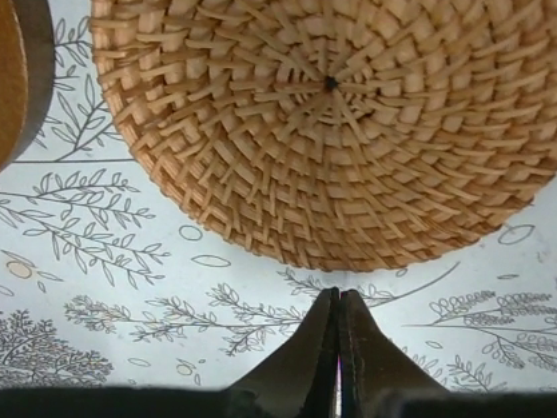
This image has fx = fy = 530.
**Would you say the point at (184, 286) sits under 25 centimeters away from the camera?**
yep

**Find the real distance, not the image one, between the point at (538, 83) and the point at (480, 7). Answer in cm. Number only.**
2.1

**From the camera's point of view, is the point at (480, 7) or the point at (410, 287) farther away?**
point at (410, 287)

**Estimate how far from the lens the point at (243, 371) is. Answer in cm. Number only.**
18.8

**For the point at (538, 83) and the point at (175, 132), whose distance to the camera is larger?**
point at (175, 132)

